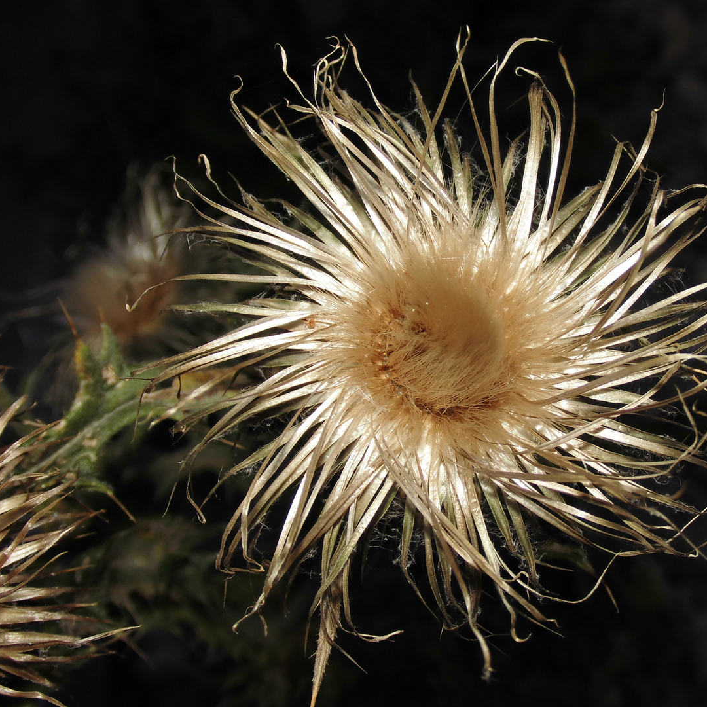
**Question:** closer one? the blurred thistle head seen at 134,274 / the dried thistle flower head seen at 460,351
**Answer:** dried thistle flower head

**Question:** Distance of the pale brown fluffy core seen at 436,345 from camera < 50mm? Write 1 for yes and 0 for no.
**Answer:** 0

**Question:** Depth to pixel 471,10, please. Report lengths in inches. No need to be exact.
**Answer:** 4

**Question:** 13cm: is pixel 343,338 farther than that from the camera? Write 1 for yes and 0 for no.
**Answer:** 0

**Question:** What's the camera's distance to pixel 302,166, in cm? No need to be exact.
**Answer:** 7

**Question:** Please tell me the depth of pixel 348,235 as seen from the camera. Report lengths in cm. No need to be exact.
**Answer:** 7

